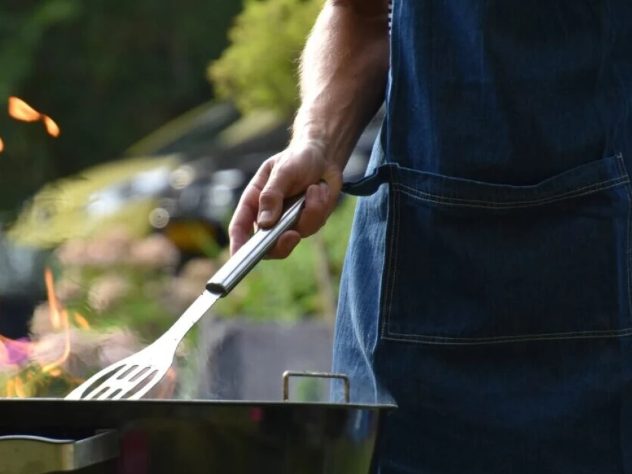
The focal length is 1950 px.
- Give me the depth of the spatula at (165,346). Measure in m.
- 1.946 metres, roughly.
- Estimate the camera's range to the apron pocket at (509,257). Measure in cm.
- Roughly 202.3 centimetres.
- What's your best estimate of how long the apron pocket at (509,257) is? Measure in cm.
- That's around 25.5 centimetres.
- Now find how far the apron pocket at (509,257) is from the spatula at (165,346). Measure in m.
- ~0.373 metres
